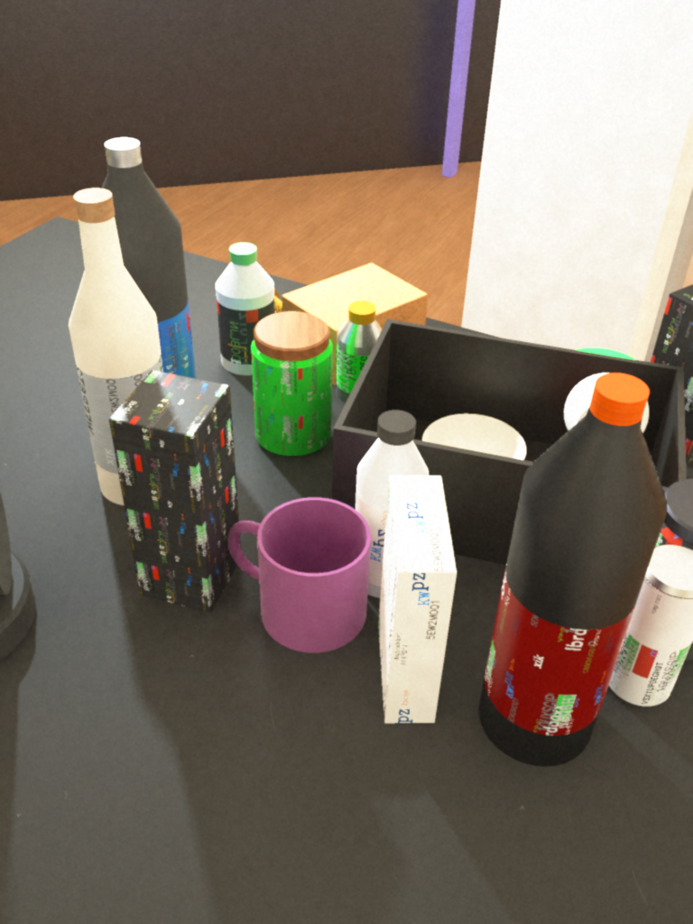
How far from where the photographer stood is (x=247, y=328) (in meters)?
1.022

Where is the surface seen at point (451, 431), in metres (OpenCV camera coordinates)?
(0.111, -0.032, 0.939)

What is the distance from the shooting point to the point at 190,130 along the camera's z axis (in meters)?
3.725

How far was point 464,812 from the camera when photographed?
25.01 inches

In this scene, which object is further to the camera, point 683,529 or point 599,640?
point 683,529

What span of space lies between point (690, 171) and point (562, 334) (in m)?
0.476

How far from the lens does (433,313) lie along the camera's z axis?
3056 mm

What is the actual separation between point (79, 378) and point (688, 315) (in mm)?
586

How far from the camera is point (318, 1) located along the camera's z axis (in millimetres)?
3554

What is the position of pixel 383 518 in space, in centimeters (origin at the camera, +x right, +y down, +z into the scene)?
(3.0, 4.6, 73.2)

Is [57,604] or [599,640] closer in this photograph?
[599,640]

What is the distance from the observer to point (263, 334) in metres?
0.878

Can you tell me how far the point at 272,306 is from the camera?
1.029 meters

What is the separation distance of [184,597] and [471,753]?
273mm

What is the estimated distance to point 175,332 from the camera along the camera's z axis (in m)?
0.870

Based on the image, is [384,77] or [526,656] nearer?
[526,656]

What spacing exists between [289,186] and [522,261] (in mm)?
2052
